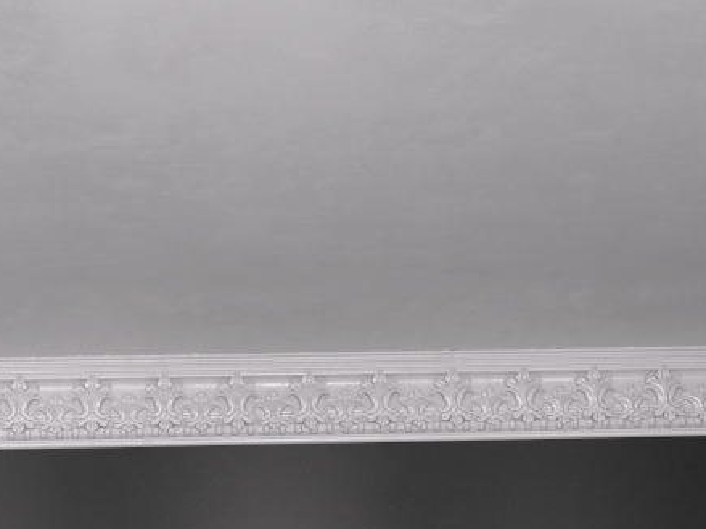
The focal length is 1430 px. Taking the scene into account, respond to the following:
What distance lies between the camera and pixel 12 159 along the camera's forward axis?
4842mm

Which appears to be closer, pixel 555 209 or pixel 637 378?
pixel 555 209

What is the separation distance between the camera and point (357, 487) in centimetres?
620

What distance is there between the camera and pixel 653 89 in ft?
15.5

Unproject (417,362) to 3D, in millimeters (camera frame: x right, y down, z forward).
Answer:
(287, 442, 6404)

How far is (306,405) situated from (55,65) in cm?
238

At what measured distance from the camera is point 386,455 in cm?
628

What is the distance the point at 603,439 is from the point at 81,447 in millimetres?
2325

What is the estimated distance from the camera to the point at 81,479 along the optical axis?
20.0 feet

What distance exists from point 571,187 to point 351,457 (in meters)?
1.73

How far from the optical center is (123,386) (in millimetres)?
6277

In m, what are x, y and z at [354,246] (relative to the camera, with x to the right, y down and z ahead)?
(0.00, -0.07, 5.52)

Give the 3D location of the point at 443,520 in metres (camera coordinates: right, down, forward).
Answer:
(0.39, 1.11, 6.16)

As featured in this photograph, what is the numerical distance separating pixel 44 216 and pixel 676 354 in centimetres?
297

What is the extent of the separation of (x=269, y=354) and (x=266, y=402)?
8.5 inches

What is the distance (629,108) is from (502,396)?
1.97 m

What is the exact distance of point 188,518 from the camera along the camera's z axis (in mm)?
6065

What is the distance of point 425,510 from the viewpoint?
20.3 ft

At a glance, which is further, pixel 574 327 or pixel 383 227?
pixel 574 327

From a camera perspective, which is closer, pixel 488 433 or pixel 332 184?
pixel 332 184

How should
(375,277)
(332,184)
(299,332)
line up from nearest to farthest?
(332,184) → (375,277) → (299,332)

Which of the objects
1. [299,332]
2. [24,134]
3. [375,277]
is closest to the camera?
[24,134]

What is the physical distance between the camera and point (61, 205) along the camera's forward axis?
201 inches
